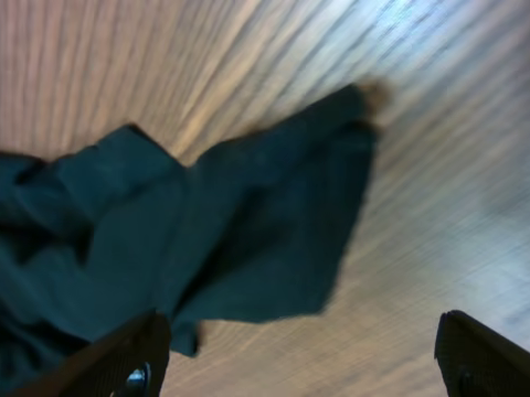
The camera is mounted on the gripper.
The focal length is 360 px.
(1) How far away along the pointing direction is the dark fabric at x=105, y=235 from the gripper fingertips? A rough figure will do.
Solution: 11 centimeters
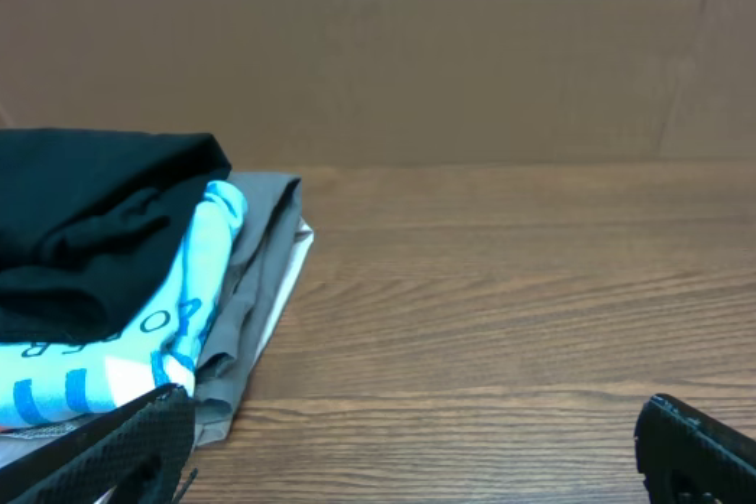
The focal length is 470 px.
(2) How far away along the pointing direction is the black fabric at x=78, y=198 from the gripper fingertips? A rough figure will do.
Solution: 18 centimeters
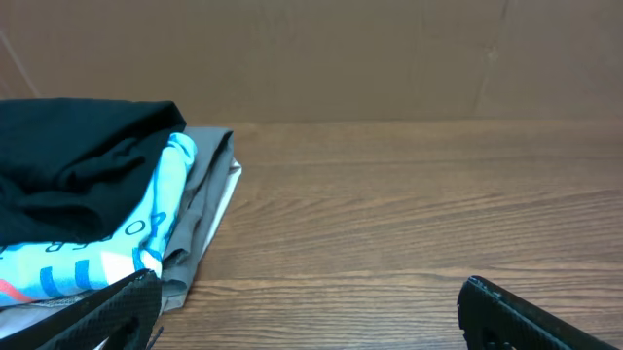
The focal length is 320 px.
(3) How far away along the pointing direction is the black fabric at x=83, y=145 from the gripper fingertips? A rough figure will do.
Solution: 18 centimeters
